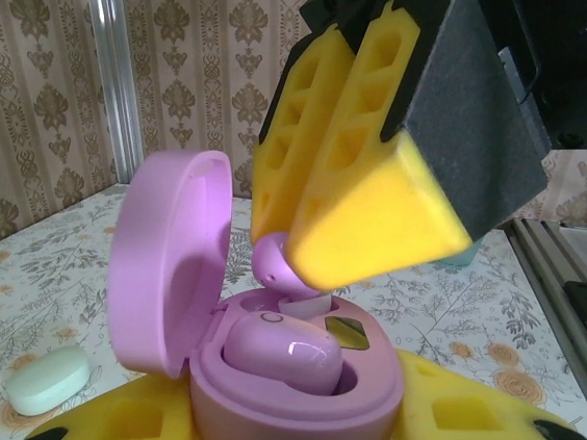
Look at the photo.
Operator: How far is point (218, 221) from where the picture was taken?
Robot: roughly 10.1cm
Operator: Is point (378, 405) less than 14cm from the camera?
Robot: yep
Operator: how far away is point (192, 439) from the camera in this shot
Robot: roughly 6.2cm
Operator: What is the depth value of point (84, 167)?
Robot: roughly 73.1cm
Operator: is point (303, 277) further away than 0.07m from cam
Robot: yep
